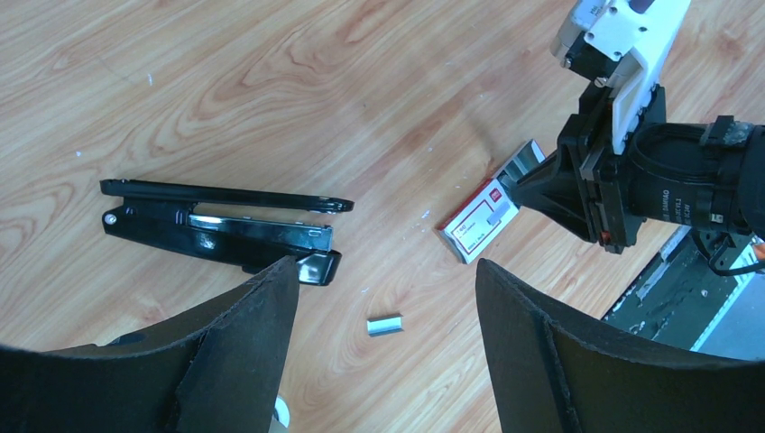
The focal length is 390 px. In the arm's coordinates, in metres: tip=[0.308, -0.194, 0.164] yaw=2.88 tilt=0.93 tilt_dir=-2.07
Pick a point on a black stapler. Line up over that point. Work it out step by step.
Black stapler: at (216, 226)
Going straight down, the gripper lands at: (328, 244)
Offset right in the picture ≈ -0.073 m
Offset up in the picture ≈ 0.011 m
Picture right, in the arm's axes = (cos(yaw), sin(yaw)) = (cos(2.88), sin(2.88)) = (-0.966, 0.259)
Picture up, in the arm's axes = (-sin(yaw), cos(yaw)) = (-0.259, -0.966)
Move = offset right × picture right + offset up × picture up = -0.073 × (-0.966, 0.259) + 0.011 × (-0.259, -0.966) = (0.068, -0.030) m
New position = tip + move = (0.308, -0.194) + (0.068, -0.030) = (0.376, -0.224) m
Length of the move = √(0.068² + (-0.030)²) = 0.074 m
Lined up before the move (within 0.02 m)? 0.074 ≥ 0.02, so no
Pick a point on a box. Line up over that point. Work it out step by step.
Box: at (478, 221)
Going straight down, the gripper lands at: (328, 244)
Offset right in the picture ≈ 0.129 m
Offset up in the picture ≈ 0.018 m
Picture right, in the arm's axes = (cos(yaw), sin(yaw)) = (cos(2.88), sin(2.88)) = (-0.966, 0.259)
Picture up, in the arm's axes = (-sin(yaw), cos(yaw)) = (-0.259, -0.966)
Move = offset right × picture right + offset up × picture up = 0.129 × (-0.966, 0.259) + 0.018 × (-0.259, -0.966) = (-0.129, 0.016) m
New position = tip + move = (0.308, -0.194) + (-0.129, 0.016) = (0.179, -0.178) m
Length of the move = √((-0.129)² + 0.016²) = 0.130 m
Lined up before the move (within 0.02 m)? 0.130 ≥ 0.02, so no
